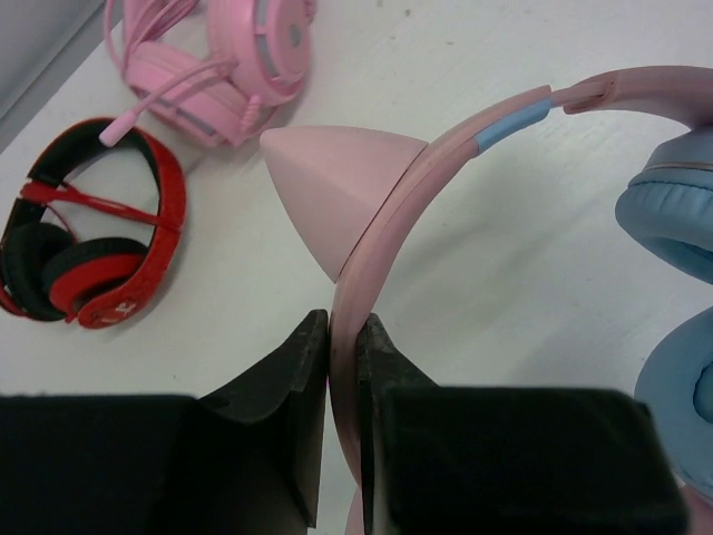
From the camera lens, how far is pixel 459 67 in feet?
1.21

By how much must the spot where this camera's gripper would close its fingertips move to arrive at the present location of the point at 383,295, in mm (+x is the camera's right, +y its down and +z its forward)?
(27, 4, 233)

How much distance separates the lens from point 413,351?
14.87 inches

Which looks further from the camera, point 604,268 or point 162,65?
point 604,268

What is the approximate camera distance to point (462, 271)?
369mm

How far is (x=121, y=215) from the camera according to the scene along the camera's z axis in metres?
0.40

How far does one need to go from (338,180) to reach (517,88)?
29.6cm

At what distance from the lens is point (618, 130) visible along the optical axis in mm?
344

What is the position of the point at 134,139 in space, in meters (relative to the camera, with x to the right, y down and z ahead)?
(-0.205, -0.121, 0.393)

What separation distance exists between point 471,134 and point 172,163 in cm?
34.6

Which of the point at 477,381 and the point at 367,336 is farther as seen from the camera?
the point at 477,381

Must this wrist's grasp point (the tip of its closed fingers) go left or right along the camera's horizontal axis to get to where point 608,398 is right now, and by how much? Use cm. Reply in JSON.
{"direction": "right", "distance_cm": 2.6}

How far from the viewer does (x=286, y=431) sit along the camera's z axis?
68 mm

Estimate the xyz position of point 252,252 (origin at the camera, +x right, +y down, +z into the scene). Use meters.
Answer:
(-0.100, -0.019, 0.406)

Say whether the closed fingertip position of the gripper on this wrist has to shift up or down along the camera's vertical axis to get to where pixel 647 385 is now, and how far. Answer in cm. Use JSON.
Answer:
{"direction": "down", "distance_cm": 2.7}

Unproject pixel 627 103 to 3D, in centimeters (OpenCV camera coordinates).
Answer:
(7.8, -5.0, 12.6)

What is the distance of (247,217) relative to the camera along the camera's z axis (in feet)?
1.34

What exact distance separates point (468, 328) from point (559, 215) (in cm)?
11.8

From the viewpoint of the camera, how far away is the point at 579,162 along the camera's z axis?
350 millimetres

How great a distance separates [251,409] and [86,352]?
1.517 ft

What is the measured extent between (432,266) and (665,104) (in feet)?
0.83

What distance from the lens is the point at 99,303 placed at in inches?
13.97

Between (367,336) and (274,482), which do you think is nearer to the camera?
(274,482)

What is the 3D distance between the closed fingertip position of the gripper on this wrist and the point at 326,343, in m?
0.02

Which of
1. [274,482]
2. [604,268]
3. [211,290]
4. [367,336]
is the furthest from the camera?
[211,290]

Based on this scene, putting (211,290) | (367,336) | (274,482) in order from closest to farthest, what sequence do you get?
(274,482), (367,336), (211,290)

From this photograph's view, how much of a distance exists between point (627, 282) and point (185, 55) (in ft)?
1.24
